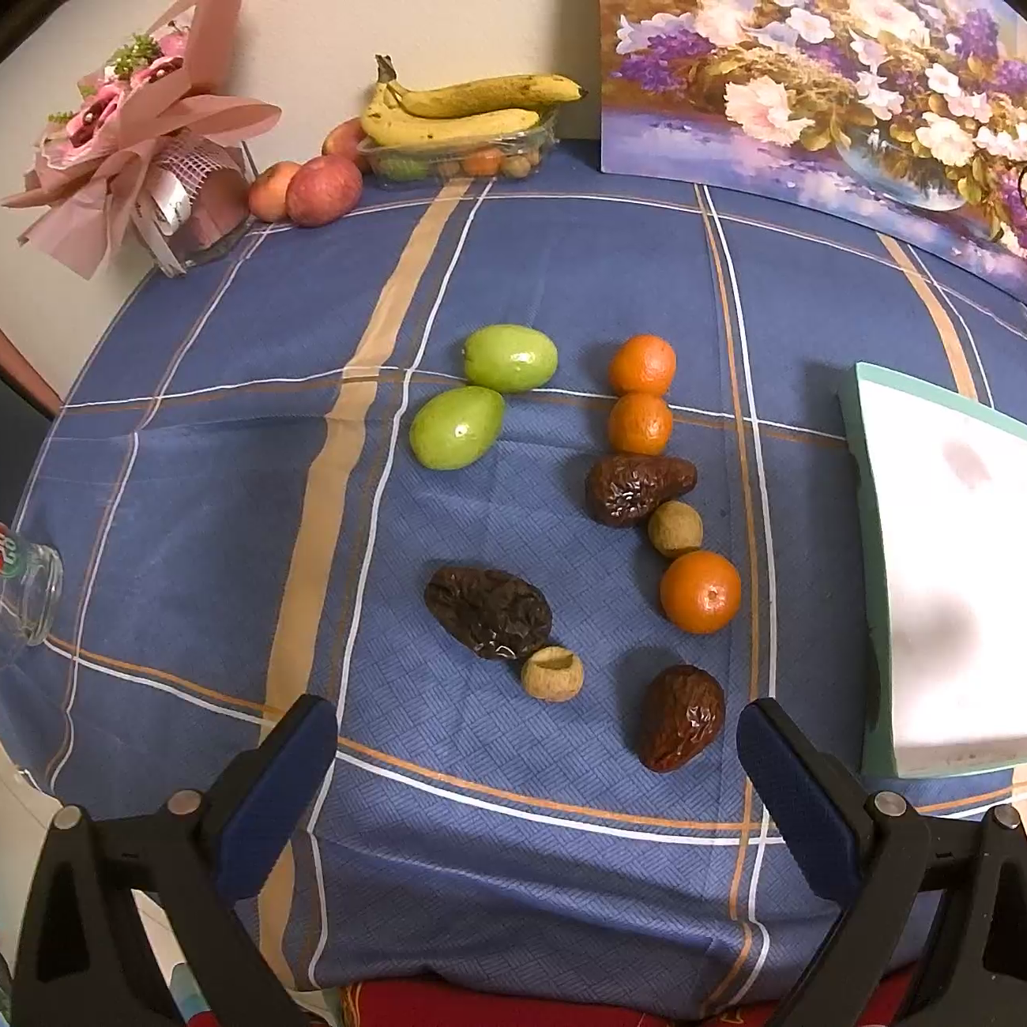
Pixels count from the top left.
**Question:** is the wrinkled dark fruit at (497, 615) thinner than 0.05 m across
(Y/N)
**Answer:** Y

**Question:** is the wrinkled dark date at (625, 487) thinner than 0.04 m across
(Y/N)
**Answer:** Y

**Question:** Tell me how far into the scene the blue cloth at (493, 840) sits, measured from the camera. (in meters) Round it. Digits only.
**Answer:** 0.18

**Question:** How much does the wrinkled dark fruit at (497, 615) measure along its longest side, in meters? Round it. Digits only.
**Answer:** 0.06

